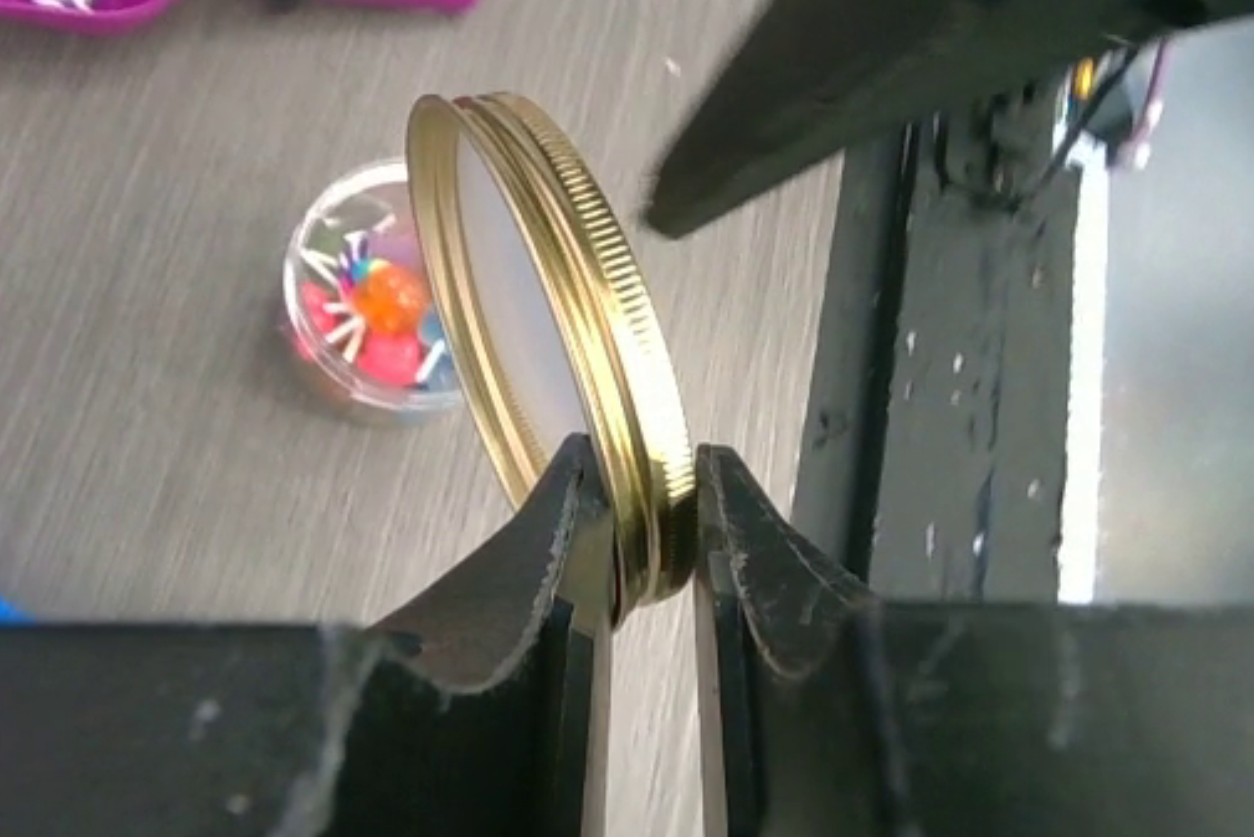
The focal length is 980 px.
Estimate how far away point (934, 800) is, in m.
0.032
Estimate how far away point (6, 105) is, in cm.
33.3
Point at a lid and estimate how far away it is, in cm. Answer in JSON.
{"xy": [517, 170], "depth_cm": 12.0}
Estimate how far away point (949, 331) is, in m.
0.481
